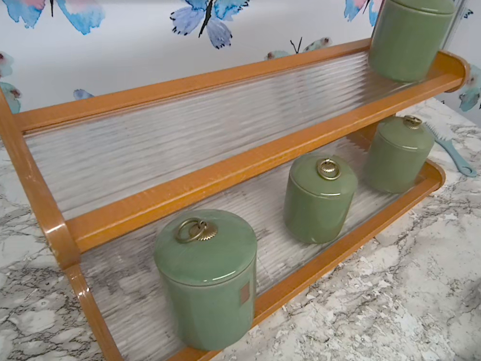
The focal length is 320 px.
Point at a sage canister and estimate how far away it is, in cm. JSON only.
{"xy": [205, 249], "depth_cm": 23.7}
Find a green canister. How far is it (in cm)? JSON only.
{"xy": [416, 16], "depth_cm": 33.5}
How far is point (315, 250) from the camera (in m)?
0.391
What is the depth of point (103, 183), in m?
0.216
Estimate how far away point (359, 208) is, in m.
0.448
